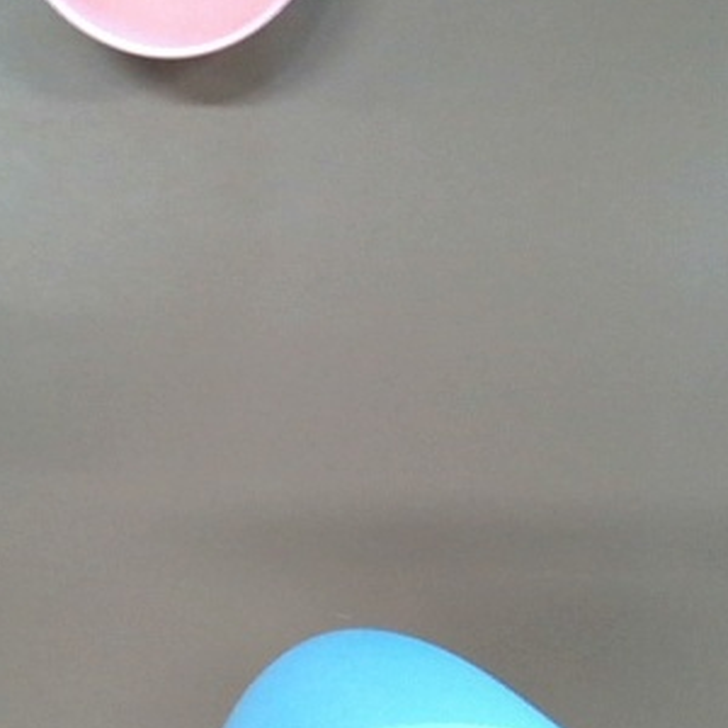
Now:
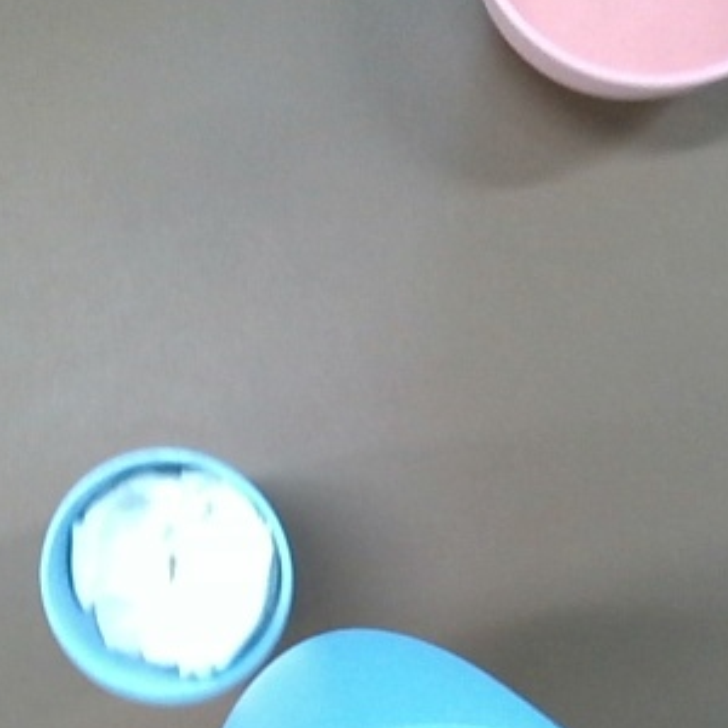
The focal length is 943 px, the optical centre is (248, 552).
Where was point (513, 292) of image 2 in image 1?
[46, 189]
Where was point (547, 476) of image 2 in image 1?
[51, 347]
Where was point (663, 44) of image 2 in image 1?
[188, 9]
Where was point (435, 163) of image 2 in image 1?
out of view
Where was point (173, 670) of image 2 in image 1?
out of view
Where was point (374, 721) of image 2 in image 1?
moved
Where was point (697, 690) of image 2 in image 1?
[141, 539]
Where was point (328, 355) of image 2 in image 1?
out of view
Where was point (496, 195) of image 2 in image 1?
[45, 102]
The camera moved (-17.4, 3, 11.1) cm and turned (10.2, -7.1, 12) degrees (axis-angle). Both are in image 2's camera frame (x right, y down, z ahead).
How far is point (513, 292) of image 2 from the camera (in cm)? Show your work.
Same point in image 1: (46, 189)
Lens distortion: small
With the camera's turn undone = (46, 189) rotated by (-10.2, 7.1, -12) degrees = (123, 410)
Disparity in x = 123 - 513 = -390 px
Pixels from centre = 123 - 248 = -125 px
Depth = (focal length * move right - pixels from centre * move ahead) / disparity = (943 * (-17.4) - (-125) * 11.1) / (-390) = (-16408.2 - (-1387.5)) / (-390) = -15020.7 / (-390) = 38.5 cm
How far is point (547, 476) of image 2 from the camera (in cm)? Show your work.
Same point in image 1: (51, 347)
Lens distortion: small
With the camera's turn undone = (51, 347) rotated by (-10.2, 7.1, -12) degrees = (153, 551)
Disparity in x = 153 - 547 = -394 px
Pixels from centre = 153 - 248 = -95 px
Depth = (focal length * move right - pixels from centre * move ahead) / disparity = (943 * (-17.4) - (-95) * 11.1) / (-394) = (-16408.2 - (-1054.5)) / (-394) = -15353.7 / (-394) = 39.0 cm
